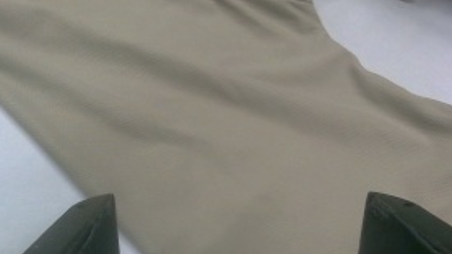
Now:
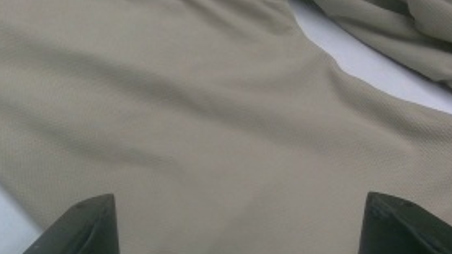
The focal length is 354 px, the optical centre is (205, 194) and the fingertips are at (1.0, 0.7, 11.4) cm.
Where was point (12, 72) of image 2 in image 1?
[61, 57]
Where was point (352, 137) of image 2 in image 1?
[371, 129]
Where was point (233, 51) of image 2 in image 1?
[261, 47]
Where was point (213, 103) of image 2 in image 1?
[242, 93]
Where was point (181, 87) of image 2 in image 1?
[213, 77]
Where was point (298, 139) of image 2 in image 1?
[320, 128]
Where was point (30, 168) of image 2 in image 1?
[75, 141]
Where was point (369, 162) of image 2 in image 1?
[387, 152]
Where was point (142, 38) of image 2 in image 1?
[178, 33]
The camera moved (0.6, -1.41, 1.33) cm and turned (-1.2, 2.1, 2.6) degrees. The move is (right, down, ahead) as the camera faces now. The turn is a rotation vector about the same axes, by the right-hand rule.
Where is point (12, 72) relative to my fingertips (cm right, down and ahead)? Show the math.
Match in image 1: (61, 57)
Lens distortion: small
With the camera's turn undone = (61, 57) rotated by (1.2, -2.1, -2.6) degrees = (38, 53)
Shift in x = 38 - 12 = 26 px
Pixels from centre = 38 - 205 = -167 px
Depth = (focal length * move right - pixels from centre * move ahead) / shift = (354 * 0.6 - (-167) * 1.33) / 26 = (212.4 - (-222.11)) / 26 = 434.51 / 26 = 16.7 cm
Right of the camera = (x - centre x) * depth / focal length = (12 - 205) * 16.7 / 354 = -9.1 cm
Down from the camera = (y - centre y) * depth / focal length = (72 - 194) * 16.7 / 354 = -5.8 cm
From the fingertips = (right, down, depth) - fingertips = (-9.1, -5.8, 16.7) - (1.0, 0.7, 11.4) = (-10.1, -6.5, 5.3) cm
Is that point where the fingertips would close? no
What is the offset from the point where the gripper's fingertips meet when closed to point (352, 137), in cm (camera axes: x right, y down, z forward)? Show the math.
Match in image 1: (371, 129)
Lens distortion: small
With the camera's turn undone = (371, 129) rotated by (1.2, -2.1, -2.6) degrees = (353, 115)
Shift in y = 115 - 137 = -22 px
Pixels from centre = 115 - 194 = -79 px
Depth = (focal length * move down - pixels from centre * move ahead) / shift = (354 * (-1.41) - (-79) * 1.33) / (-22) = (-499.14 - (-105.07)) / (-22) = -394.07 / (-22) = 17.9 cm
Right of the camera = (x - centre x) * depth / focal length = (352 - 205) * 17.9 / 354 = 7.4 cm
Down from the camera = (y - centre y) * depth / focal length = (137 - 194) * 17.9 / 354 = -2.9 cm
From the fingertips = (right, down, depth) - fingertips = (7.4, -2.9, 17.9) - (1.0, 0.7, 11.4) = (6.4, -3.6, 6.5) cm
Is that point where the fingertips would close? no
